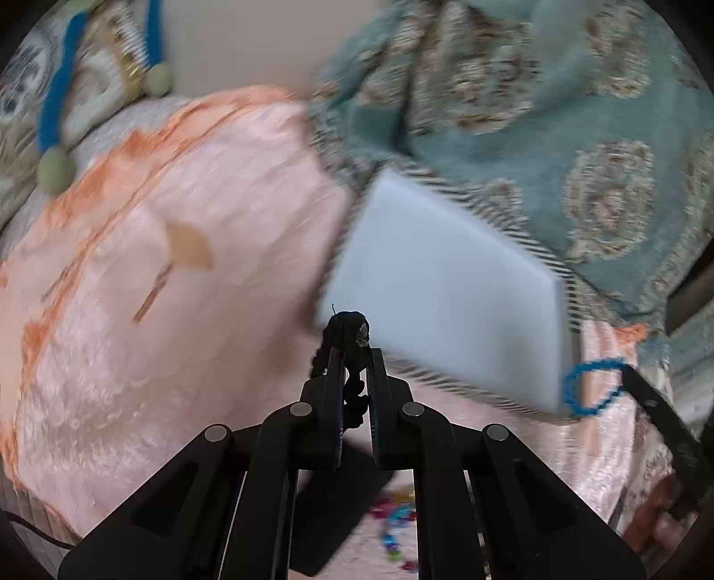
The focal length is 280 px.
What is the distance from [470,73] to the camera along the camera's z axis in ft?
0.817

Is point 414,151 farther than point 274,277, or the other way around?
point 414,151

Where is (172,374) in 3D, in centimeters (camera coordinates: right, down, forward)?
(-12.2, 5.6, 15.0)

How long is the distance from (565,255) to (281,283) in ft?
1.379

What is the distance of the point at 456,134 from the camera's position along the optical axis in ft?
1.000

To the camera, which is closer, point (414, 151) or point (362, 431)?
point (362, 431)

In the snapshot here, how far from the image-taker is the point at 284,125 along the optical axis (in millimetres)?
308

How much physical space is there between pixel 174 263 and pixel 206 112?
0.832 feet

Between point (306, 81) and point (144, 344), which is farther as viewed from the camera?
point (306, 81)

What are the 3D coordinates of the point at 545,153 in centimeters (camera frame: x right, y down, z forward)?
(26.5, -19.1, 27.4)

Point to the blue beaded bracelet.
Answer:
[592,387]

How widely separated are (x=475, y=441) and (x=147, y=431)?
17.1cm

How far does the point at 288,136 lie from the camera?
309 mm

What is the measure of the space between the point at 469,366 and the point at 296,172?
0.903ft

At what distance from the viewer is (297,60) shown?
311 mm

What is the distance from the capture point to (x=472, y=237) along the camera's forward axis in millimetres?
320

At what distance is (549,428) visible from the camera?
0.782 ft

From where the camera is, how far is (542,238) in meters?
0.338
